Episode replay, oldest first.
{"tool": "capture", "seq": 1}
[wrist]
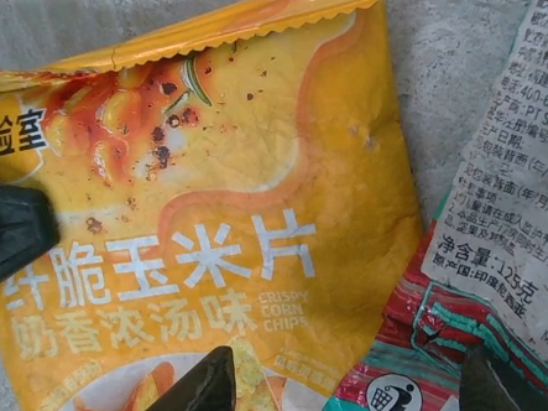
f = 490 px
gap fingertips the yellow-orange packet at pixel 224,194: 4.6 centimeters
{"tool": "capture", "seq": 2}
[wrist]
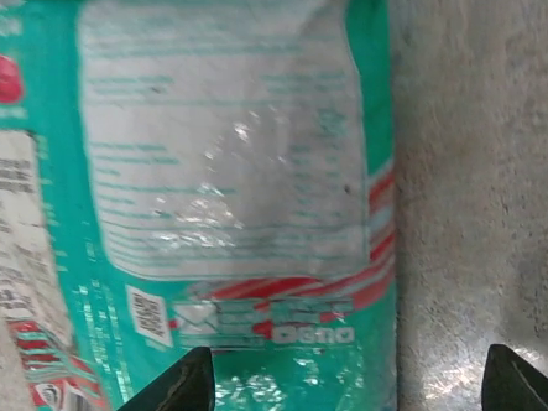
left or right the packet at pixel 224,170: Left
